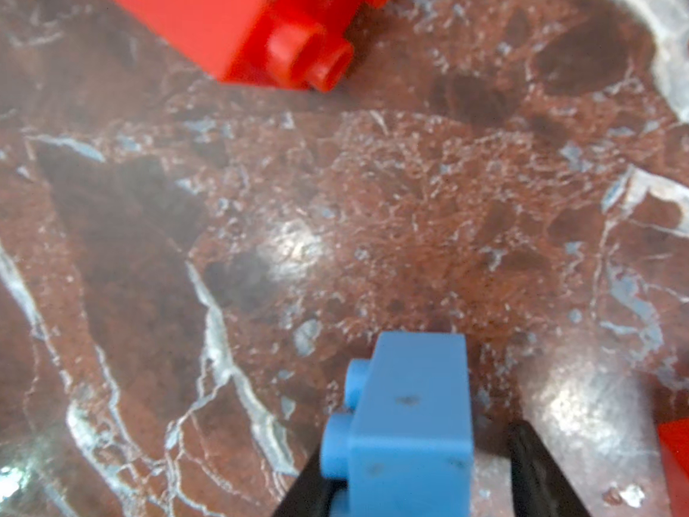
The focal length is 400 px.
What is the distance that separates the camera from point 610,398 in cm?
8.5

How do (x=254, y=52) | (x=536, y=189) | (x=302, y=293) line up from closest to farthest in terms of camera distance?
(x=254, y=52), (x=536, y=189), (x=302, y=293)

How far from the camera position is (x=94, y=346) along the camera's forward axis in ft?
0.369

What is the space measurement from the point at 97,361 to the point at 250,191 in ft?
0.188

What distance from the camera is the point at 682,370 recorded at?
7.8 centimetres

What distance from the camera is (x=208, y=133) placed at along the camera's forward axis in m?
0.088

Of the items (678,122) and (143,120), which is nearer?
(678,122)

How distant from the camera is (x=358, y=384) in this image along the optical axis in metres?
0.083

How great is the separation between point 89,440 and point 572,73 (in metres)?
0.141

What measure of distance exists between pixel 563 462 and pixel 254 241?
0.287 ft

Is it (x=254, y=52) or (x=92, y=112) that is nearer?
(x=254, y=52)

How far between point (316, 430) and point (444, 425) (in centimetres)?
4.8

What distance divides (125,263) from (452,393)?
0.077 metres

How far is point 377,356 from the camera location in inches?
3.25

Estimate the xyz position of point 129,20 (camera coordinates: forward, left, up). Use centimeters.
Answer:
(8.5, 4.1, 4.4)

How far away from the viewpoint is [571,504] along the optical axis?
2.57 inches

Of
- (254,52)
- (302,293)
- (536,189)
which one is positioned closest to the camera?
(254,52)

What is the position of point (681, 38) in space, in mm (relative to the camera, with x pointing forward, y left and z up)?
(59, -61, 37)

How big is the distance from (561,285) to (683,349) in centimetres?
3.1

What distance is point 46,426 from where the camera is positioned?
4.89 inches

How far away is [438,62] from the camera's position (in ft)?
0.236

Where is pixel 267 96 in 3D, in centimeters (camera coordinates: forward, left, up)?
(8.2, 1.5, 3.0)
